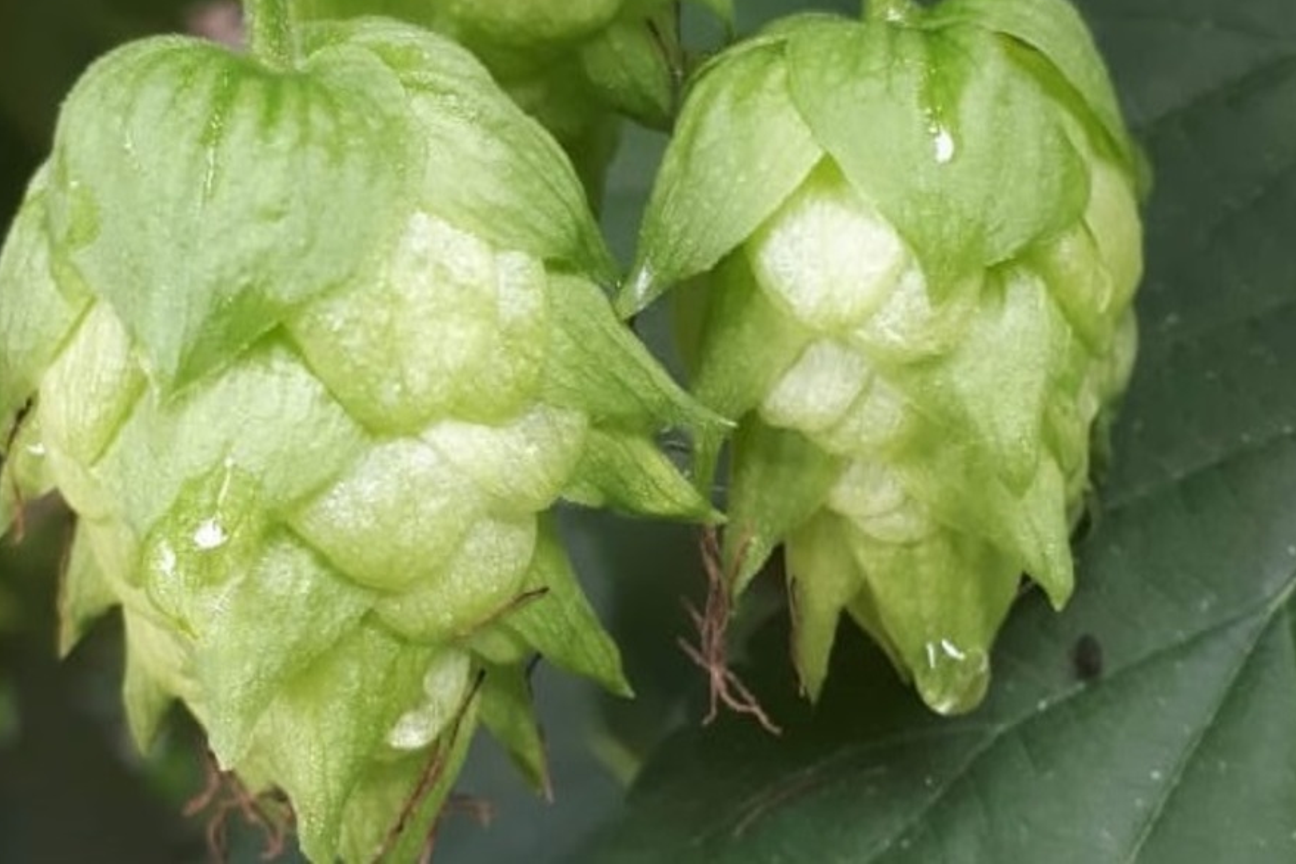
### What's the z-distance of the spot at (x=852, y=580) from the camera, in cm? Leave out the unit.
21.0

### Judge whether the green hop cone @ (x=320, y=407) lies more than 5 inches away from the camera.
Yes.

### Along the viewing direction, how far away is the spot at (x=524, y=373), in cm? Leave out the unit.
19.0

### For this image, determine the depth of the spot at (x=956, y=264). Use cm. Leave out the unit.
19.5

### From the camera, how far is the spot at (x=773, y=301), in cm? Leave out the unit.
19.9

